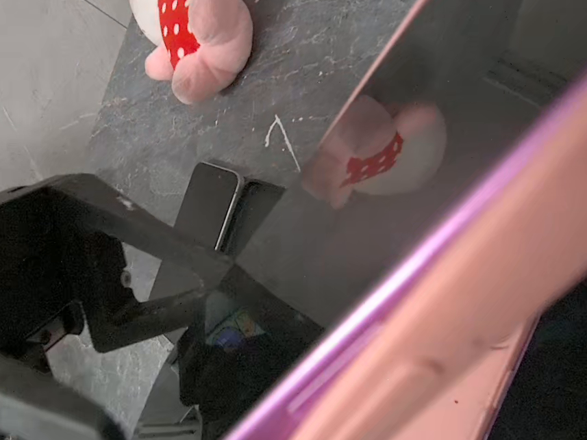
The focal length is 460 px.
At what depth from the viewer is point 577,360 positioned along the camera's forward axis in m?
0.21

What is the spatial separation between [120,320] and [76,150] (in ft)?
1.91

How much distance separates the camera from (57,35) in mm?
626

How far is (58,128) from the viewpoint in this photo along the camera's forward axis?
651 millimetres

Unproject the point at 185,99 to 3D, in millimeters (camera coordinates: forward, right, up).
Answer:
(391, -95, 95)

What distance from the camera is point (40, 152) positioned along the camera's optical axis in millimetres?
640

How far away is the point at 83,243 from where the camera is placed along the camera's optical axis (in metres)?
0.16

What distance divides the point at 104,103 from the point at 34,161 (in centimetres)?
14.5

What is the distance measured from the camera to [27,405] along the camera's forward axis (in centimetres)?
8.5

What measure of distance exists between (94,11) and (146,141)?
0.28m

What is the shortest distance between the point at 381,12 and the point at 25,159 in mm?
533

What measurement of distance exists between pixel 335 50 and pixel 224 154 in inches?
4.86

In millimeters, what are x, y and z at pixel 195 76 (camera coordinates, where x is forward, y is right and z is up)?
(385, -85, 111)

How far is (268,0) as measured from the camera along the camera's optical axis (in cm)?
42.5

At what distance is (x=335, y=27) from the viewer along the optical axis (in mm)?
365

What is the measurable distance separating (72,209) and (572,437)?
8.80 inches

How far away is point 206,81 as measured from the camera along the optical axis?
1.283 ft

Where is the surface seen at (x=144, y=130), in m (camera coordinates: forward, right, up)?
(0.510, -0.171, 0.094)
